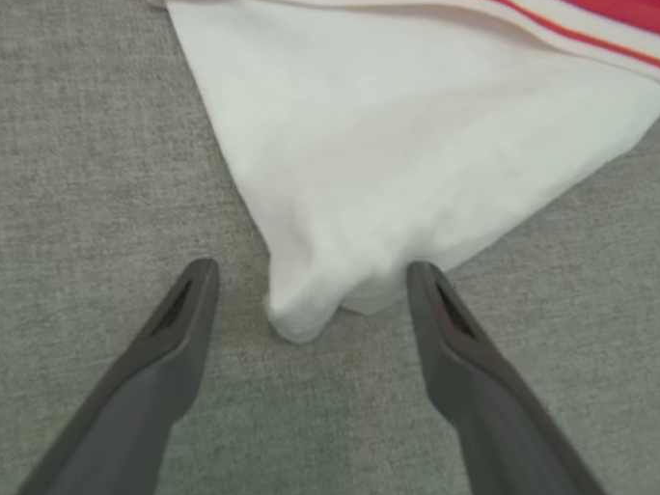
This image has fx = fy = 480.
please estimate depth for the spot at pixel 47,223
102 millimeters

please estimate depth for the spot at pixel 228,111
113 millimeters

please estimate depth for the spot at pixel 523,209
118 millimeters

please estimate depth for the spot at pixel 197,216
111 millimeters

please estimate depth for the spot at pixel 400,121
115 millimeters

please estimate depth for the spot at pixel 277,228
106 millimeters

